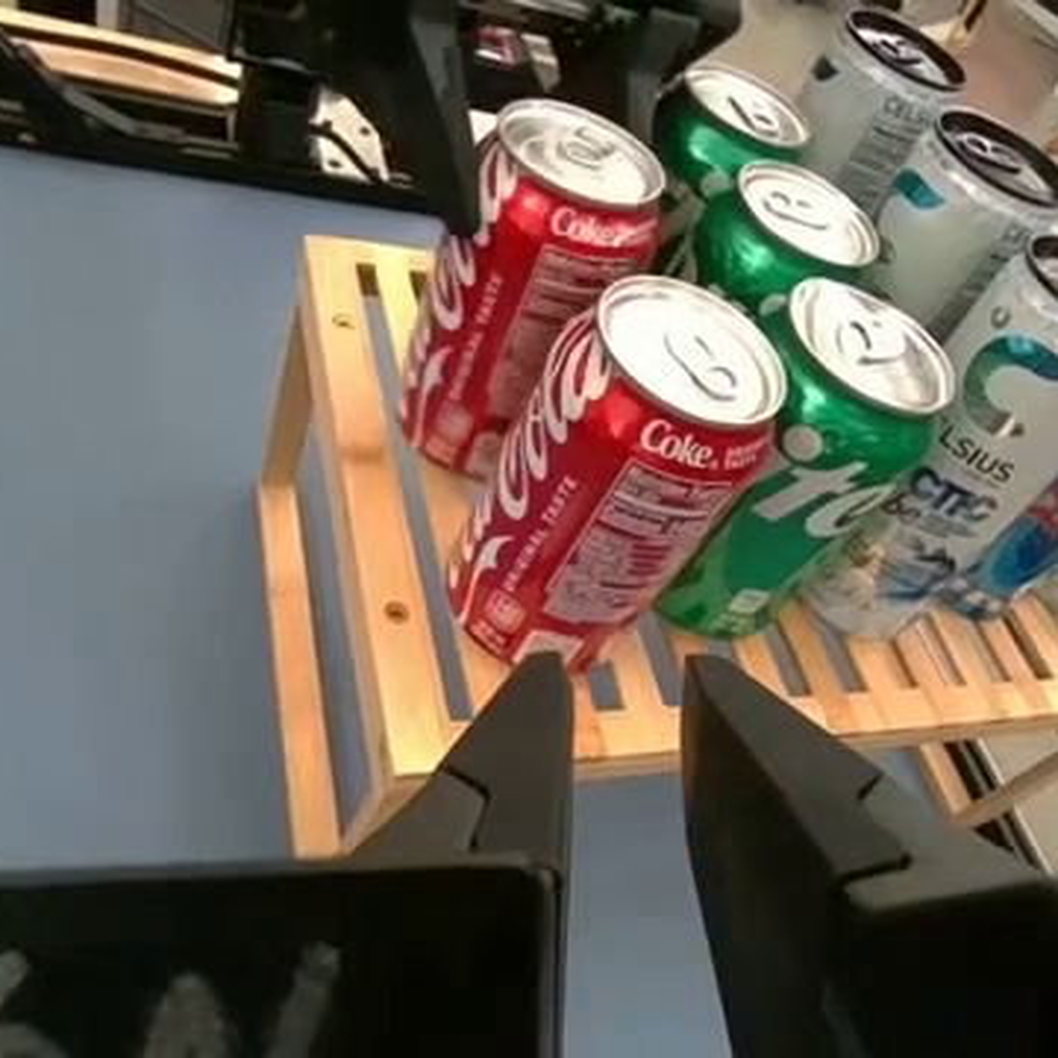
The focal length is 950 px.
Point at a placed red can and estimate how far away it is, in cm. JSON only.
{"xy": [639, 442], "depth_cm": 23.3}
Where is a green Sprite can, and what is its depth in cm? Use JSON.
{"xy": [783, 233], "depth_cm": 30.8}
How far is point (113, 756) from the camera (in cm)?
40.4
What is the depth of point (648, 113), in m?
0.341
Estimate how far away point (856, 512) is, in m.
0.289
